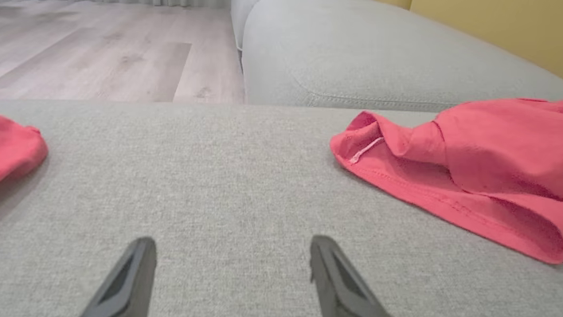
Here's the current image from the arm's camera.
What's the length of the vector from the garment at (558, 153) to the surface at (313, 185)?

I get 5.8 inches.

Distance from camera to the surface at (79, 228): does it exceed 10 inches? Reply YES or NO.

NO

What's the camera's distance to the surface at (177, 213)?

It's roughly 8.8 inches from the lens.

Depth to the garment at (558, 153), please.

Close to 10.1 inches.

